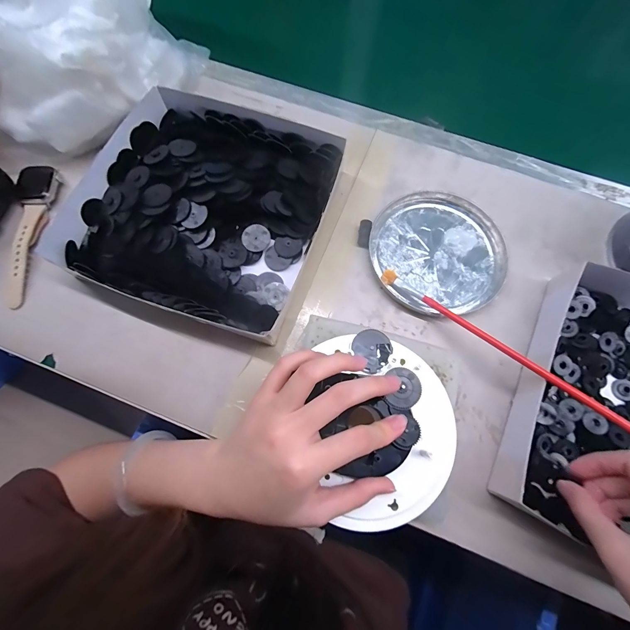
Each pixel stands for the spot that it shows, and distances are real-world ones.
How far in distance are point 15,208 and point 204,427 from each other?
11.29 inches

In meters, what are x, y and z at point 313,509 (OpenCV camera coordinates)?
(-0.001, 0.113, 0.176)

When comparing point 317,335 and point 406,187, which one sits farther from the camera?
point 406,187

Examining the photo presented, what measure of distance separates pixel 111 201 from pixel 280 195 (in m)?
0.156

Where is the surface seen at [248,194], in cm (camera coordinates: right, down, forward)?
(-6.2, -11.3, 28.4)

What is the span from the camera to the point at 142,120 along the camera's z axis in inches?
11.88

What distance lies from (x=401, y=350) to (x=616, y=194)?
12.43 inches

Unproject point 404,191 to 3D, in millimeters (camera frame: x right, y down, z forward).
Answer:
(94, -130, 318)

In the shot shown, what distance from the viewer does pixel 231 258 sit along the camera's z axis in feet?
0.921

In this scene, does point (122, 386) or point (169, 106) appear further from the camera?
point (169, 106)

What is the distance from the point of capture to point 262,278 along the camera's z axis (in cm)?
28.1

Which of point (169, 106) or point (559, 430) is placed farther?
point (169, 106)

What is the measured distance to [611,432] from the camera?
0.791 feet

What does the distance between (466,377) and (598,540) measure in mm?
121

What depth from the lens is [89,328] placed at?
26.9 cm

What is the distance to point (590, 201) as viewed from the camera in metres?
0.320

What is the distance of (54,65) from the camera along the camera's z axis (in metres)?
0.257

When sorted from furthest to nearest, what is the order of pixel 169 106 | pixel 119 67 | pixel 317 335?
pixel 169 106 > pixel 119 67 > pixel 317 335

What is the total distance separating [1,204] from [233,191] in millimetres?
228

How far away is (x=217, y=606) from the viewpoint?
0.231 metres

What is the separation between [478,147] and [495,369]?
0.824 ft

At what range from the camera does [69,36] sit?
0.803ft

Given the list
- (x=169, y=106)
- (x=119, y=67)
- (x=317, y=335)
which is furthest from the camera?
(x=169, y=106)
